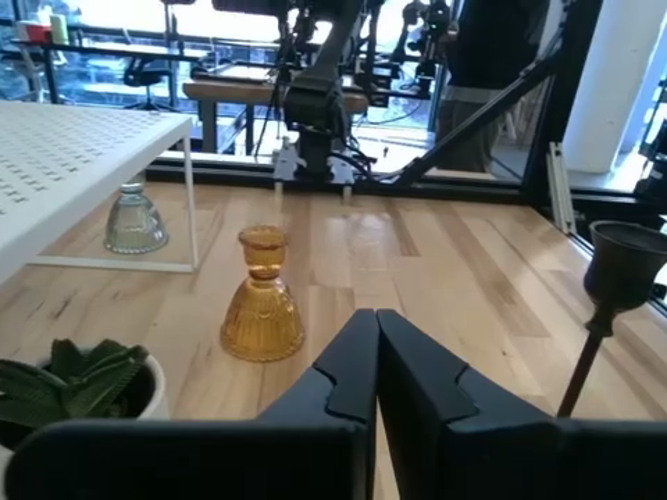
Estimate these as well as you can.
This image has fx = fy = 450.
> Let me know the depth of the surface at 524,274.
52.9 cm
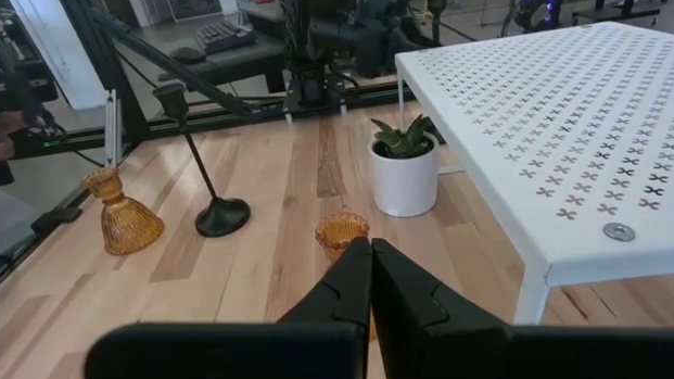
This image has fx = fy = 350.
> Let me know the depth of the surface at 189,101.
81.3 cm
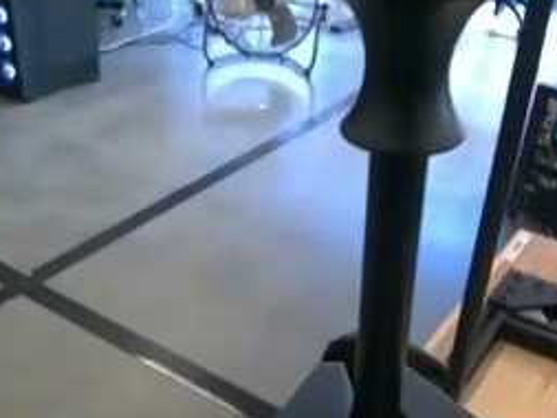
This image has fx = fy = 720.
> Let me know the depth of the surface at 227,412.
164.5 cm
